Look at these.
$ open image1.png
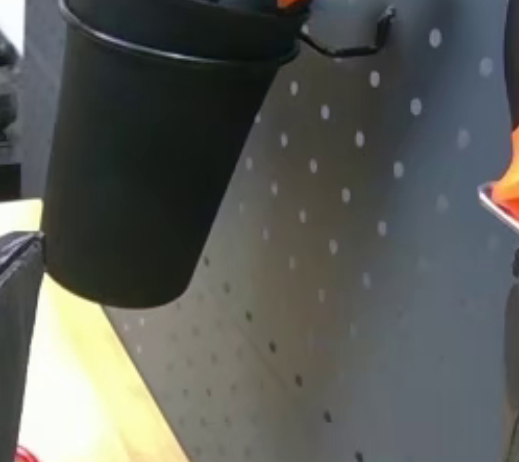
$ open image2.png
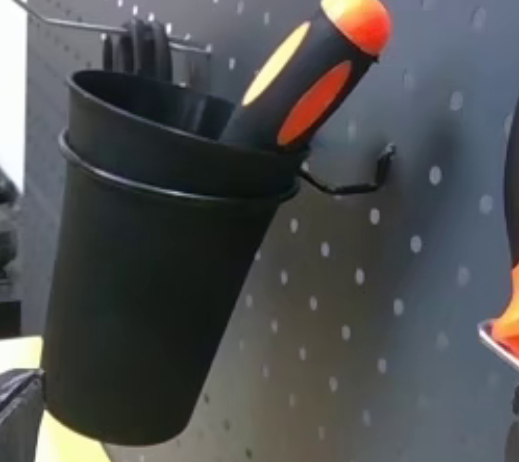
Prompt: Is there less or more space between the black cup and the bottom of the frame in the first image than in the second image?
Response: More

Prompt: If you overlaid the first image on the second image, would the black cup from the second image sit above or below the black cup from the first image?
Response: Below

